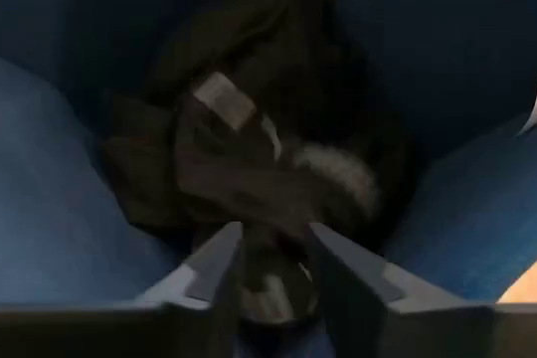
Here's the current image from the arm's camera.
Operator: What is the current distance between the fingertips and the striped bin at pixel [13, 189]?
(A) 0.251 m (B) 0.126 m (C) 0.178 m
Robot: (C)
